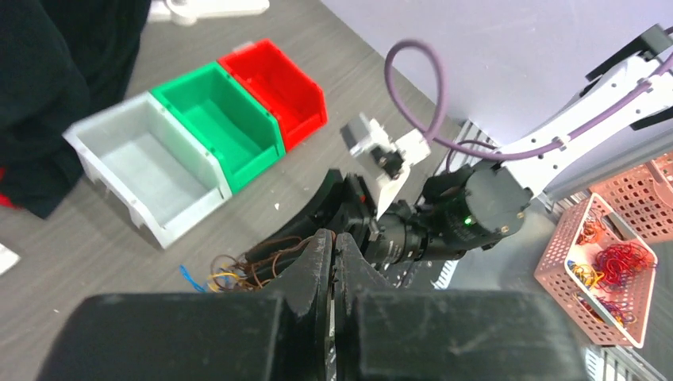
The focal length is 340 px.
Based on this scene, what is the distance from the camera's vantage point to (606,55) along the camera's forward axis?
651 mm

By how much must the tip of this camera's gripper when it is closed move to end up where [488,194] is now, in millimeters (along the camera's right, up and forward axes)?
(121, 16, 116)

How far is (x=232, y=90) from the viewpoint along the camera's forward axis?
0.548m

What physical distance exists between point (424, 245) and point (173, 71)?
0.532 metres

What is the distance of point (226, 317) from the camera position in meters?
0.033

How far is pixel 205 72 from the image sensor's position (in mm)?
533

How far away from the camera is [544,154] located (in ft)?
1.131

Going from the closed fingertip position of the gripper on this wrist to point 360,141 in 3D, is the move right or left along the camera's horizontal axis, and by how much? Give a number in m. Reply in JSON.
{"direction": "right", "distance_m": 0.020}

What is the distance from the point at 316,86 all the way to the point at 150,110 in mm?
272

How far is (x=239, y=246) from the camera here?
0.513 meters

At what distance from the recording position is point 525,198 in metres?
0.275

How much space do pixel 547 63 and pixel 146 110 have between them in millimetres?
763

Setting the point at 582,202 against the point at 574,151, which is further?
the point at 582,202

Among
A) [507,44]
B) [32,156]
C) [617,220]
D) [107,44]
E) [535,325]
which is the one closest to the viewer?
[535,325]

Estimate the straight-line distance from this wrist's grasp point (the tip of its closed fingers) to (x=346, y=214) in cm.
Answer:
11.9

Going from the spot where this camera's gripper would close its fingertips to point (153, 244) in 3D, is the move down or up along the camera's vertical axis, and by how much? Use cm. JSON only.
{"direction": "down", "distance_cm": 5.4}

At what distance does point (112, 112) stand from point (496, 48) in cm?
74.0

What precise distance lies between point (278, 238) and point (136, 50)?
0.414 meters

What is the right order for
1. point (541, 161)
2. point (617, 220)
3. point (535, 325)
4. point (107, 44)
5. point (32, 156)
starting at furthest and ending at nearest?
point (617, 220) > point (107, 44) > point (32, 156) > point (541, 161) > point (535, 325)

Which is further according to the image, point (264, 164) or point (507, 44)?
point (507, 44)

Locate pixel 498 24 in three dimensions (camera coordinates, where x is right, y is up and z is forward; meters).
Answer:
(0.340, 0.354, 0.714)

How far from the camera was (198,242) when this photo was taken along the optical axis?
491 mm

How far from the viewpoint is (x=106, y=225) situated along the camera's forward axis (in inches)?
17.88

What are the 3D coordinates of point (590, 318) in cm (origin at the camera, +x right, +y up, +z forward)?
(51.3, -25.4, 68.5)

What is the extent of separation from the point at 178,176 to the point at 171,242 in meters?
0.117

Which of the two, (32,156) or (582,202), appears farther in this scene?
(582,202)

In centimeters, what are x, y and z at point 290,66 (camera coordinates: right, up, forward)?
(-8.3, 22.7, 61.5)
